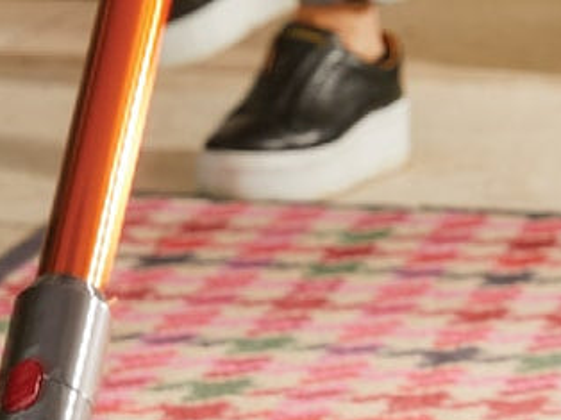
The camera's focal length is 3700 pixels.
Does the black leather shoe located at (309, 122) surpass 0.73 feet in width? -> no
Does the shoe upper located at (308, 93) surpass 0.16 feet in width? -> yes
